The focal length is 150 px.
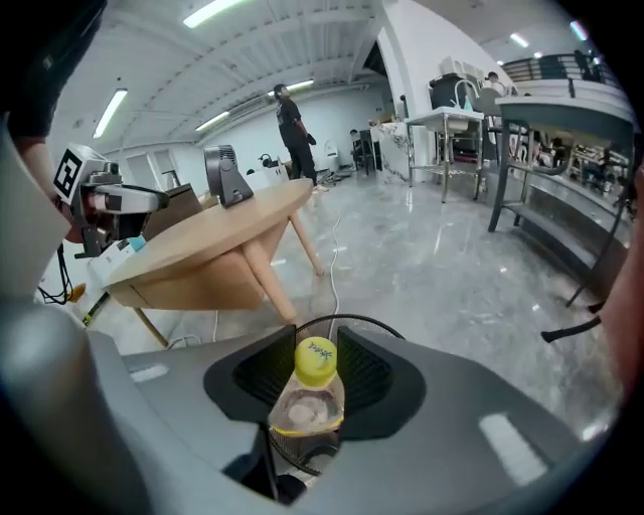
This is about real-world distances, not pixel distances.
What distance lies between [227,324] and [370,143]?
380.7 centimetres

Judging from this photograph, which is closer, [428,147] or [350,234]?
[350,234]

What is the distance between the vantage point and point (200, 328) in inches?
23.80

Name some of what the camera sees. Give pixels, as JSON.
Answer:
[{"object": "bottle", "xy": [308, 397]}]

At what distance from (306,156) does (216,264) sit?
230.5cm

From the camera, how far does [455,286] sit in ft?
1.632

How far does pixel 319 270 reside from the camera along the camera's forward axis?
73.2 centimetres

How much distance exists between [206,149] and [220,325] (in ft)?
2.349

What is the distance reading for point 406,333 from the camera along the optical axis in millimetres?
425

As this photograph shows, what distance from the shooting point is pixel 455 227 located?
2.621 feet

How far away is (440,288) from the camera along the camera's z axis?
515 mm

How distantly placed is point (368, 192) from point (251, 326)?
1.809m

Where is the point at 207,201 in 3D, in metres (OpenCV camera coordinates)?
(-2.974, -1.343, 3.399)

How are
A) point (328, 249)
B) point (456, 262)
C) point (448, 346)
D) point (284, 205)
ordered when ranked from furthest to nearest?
point (328, 249)
point (456, 262)
point (448, 346)
point (284, 205)

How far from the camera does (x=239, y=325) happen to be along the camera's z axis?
59.8 centimetres

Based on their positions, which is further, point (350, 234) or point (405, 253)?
point (350, 234)

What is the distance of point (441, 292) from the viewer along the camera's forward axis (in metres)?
0.500

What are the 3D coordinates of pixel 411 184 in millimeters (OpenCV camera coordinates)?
(1139, -844, 1638)
